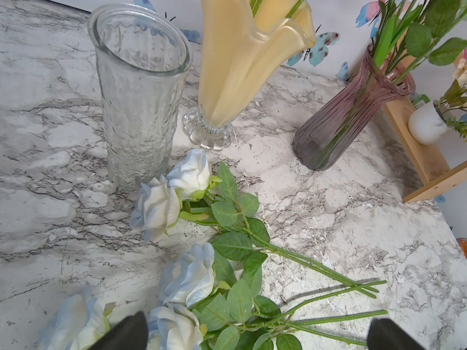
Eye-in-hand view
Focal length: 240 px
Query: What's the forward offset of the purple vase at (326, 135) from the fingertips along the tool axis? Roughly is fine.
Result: roughly 0.36m
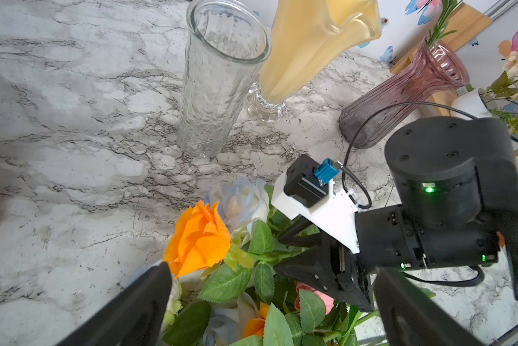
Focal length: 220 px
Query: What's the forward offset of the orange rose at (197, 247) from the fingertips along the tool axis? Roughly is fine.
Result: roughly 0.08m
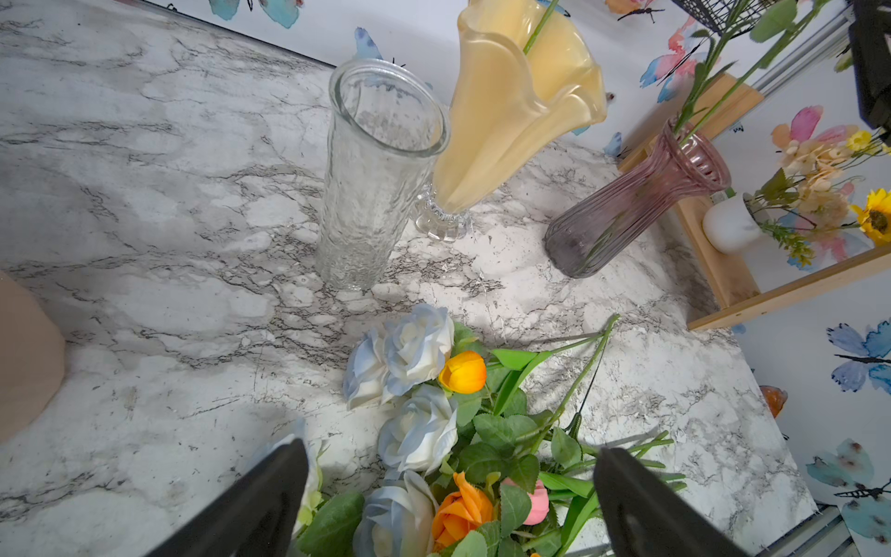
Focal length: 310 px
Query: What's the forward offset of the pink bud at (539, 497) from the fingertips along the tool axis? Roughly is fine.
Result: roughly 0.09m
